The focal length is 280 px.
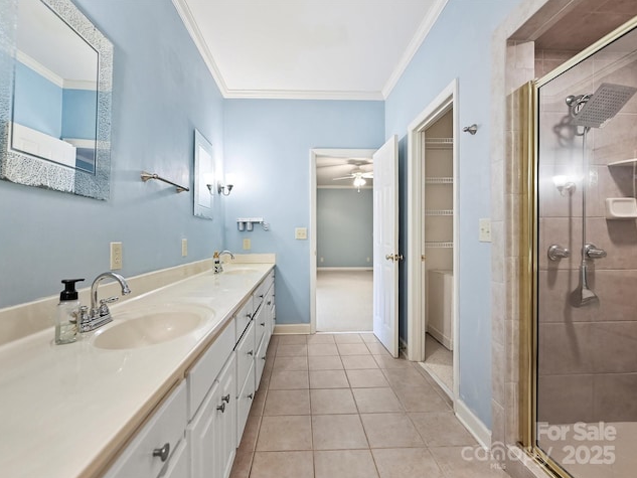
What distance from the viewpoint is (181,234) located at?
202 centimetres

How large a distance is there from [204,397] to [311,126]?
9.80 ft

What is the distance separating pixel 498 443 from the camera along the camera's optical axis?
1408mm

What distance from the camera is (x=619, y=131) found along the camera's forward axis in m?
1.52

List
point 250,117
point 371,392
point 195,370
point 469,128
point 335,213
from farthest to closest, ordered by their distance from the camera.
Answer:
point 335,213 → point 250,117 → point 371,392 → point 469,128 → point 195,370

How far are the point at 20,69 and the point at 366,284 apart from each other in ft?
20.5

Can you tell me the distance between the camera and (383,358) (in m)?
2.60

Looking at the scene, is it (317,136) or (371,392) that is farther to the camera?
(317,136)

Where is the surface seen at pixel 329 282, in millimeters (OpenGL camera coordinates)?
(264, -1046, -6757)

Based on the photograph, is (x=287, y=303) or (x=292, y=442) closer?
(x=292, y=442)

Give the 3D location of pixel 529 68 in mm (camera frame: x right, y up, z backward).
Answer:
(1024, 825, -1365)

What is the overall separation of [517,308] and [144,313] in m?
1.69

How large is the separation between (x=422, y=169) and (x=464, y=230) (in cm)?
92

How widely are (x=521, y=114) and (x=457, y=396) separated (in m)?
1.66

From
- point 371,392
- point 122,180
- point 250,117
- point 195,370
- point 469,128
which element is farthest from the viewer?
point 250,117

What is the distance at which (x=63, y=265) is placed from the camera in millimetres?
998

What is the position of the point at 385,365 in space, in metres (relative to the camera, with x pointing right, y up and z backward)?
(0.59, -1.11, -2.46)

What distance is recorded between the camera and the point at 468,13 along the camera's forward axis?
1.67 meters

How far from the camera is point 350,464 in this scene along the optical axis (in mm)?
1402

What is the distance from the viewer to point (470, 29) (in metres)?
1.65

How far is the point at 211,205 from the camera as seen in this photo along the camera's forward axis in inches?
107

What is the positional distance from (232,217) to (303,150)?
1124 millimetres

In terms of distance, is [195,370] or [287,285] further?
[287,285]
